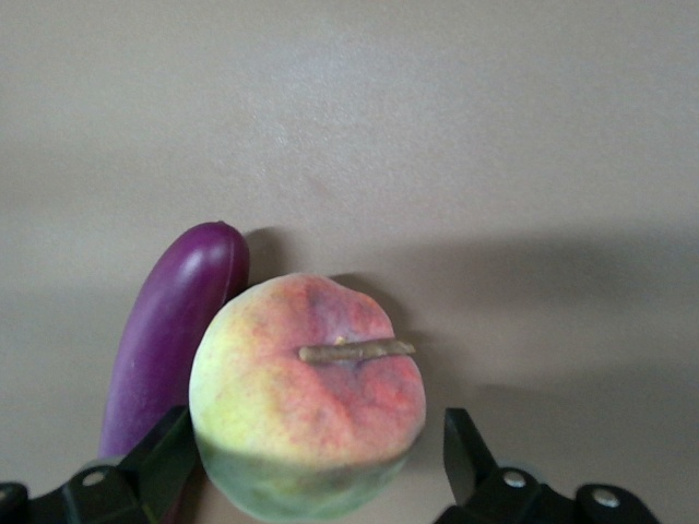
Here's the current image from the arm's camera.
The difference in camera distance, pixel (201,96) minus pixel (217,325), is 4.4 centimeters.
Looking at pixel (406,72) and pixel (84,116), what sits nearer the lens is pixel (406,72).
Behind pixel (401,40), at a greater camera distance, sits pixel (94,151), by 3.7 centimeters.
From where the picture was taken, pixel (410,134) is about 16.5 centimeters away.
